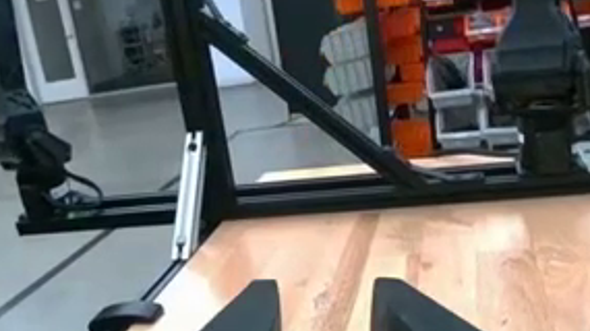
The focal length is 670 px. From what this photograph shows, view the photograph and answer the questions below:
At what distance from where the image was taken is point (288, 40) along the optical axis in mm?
3621

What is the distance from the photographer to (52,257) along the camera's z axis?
2.926 metres

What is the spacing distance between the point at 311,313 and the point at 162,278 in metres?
0.175

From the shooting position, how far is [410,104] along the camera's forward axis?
2.551m

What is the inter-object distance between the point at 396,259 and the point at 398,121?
2049 mm

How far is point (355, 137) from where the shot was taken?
2.331 feet

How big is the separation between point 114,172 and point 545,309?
303.4 cm

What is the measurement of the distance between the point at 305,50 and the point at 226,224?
2.915 m

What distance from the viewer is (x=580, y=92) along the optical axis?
2.188 ft

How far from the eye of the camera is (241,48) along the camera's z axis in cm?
71.1

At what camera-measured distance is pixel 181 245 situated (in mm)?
676

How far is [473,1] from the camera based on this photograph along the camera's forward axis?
236.2 cm

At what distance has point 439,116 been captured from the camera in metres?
2.479

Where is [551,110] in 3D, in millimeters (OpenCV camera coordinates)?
(251, -53, 676)

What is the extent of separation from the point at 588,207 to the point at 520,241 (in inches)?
3.81

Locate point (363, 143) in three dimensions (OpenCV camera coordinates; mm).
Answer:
(70, -22, 711)

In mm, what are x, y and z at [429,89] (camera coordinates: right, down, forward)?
(490, -276, 2509)

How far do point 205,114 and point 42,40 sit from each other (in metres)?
4.383
